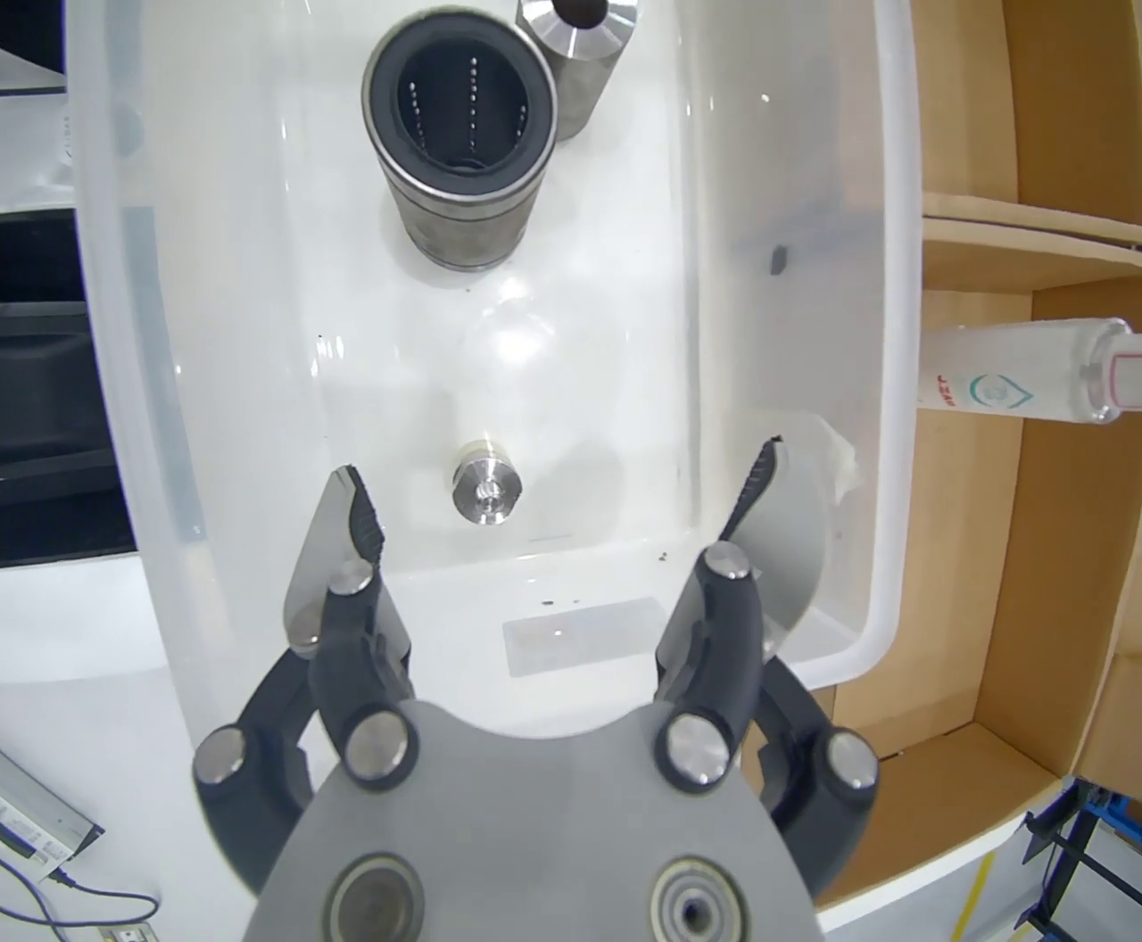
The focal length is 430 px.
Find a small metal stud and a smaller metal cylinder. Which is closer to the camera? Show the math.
Small metal stud: pixel (488, 491), depth ≈ 15.0 cm
Smaller metal cylinder: pixel (577, 53), depth ≈ 12.7 cm
Depths: 12.7 < 15.0
Closer to the camera: smaller metal cylinder
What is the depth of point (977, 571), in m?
0.26
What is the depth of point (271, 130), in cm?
15.4
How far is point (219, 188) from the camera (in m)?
0.14
